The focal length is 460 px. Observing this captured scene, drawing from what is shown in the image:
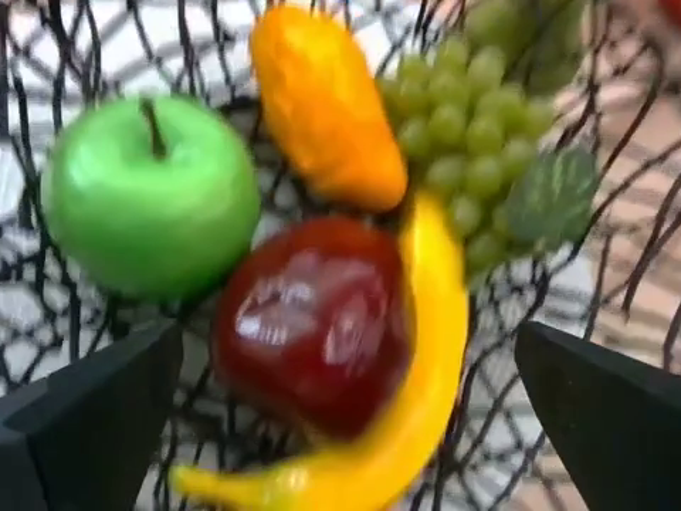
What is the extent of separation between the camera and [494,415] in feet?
0.834

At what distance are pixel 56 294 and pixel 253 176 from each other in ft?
0.344

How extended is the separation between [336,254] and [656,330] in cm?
25.2

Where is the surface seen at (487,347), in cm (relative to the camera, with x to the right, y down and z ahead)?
(8.1, 5.1, 26.1)

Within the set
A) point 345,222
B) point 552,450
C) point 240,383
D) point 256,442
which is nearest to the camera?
point 240,383

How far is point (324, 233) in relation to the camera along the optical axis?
0.172 metres

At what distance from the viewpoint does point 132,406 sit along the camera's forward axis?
7.9 cm

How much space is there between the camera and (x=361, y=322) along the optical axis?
0.159 m

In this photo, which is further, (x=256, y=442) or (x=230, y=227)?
(x=256, y=442)

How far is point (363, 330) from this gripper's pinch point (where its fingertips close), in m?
0.050

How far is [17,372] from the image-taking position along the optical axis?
18.4 cm

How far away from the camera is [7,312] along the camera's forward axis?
18.8cm

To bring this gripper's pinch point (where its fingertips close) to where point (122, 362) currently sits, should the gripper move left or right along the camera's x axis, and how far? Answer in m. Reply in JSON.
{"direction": "left", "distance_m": 0.041}

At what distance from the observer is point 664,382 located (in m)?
0.077

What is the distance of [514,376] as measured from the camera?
26.3 centimetres

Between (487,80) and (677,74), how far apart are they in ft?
0.888

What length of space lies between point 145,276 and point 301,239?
5.7cm

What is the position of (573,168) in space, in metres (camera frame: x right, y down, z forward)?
(0.098, -0.037, 0.200)

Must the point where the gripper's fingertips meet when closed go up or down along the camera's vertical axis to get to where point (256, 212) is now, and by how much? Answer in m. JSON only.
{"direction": "up", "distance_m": 0.037}

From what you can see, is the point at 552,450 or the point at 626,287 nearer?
the point at 552,450

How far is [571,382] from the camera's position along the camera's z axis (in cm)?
9.0

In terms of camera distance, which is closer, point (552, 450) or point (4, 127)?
point (4, 127)

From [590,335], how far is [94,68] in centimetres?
31.9

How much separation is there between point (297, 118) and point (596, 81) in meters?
0.265

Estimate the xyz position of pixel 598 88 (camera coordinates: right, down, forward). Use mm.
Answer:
(188, -122, 349)

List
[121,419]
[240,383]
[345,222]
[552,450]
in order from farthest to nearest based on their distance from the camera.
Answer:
[552,450] → [345,222] → [240,383] → [121,419]

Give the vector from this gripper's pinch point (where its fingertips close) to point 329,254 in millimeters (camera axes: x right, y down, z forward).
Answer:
(-7, -20, 56)
